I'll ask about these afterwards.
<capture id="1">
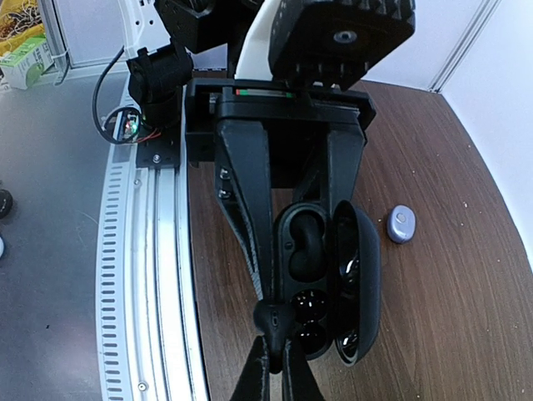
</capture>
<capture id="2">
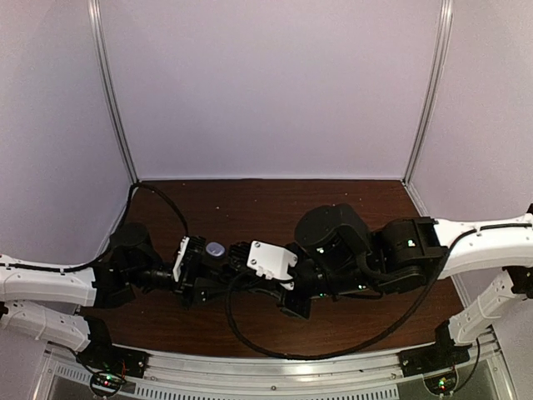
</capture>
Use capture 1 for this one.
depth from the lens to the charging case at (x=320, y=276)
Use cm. 10.8 cm
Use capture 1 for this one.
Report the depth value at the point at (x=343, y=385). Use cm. 29.6 cm
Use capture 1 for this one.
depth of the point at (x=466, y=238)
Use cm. 44.7 cm
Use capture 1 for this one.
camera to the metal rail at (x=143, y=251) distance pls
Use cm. 33.7 cm
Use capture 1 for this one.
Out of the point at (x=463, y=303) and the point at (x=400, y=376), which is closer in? The point at (x=400, y=376)
